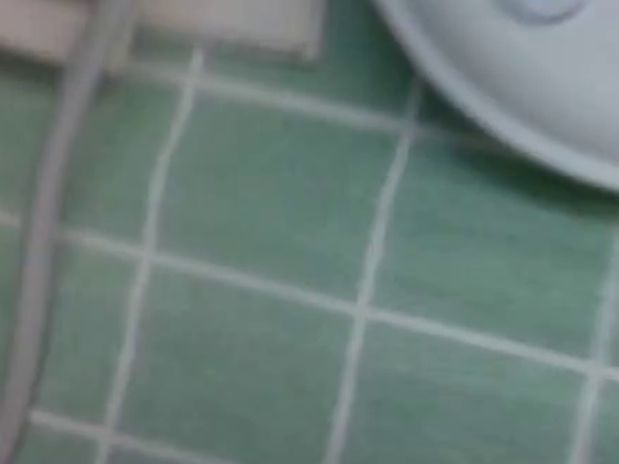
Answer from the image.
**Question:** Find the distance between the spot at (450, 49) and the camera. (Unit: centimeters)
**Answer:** 22.6 centimeters

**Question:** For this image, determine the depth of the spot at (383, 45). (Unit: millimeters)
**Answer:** 258 millimeters

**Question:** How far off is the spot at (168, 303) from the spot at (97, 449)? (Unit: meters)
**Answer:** 0.034 meters

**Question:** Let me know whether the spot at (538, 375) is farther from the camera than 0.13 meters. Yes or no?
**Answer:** yes

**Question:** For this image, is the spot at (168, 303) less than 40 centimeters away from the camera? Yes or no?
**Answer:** yes

